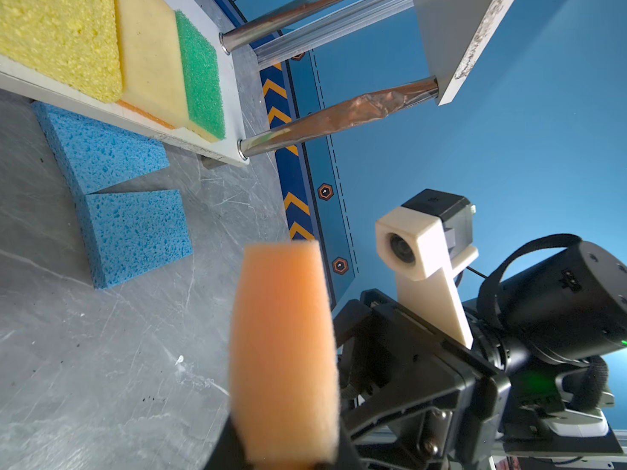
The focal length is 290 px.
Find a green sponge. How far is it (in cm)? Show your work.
Location: (200, 69)
Endpoints: (195, 28), (208, 140)
Size in the image = √((208 - 195)² + (140 - 28)²) = 113 px
True size ≈ 12.1 cm
Depth = focal length × true size / size in the image = 290 × 12.1 / 113 = 31.1 cm
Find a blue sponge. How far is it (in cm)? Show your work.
Location: (132, 226)
Endpoints: (126, 193), (144, 272)
Size in the image = √((144 - 126)² + (272 - 193)²) = 81 px
True size ≈ 7.4 cm
Depth = focal length × true size / size in the image = 290 × 7.4 / 81 = 26.5 cm
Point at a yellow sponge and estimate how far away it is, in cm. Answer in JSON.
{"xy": [56, 28], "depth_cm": 17.5}
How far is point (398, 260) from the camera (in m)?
0.172
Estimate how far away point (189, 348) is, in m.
0.341
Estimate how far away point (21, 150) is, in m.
0.216
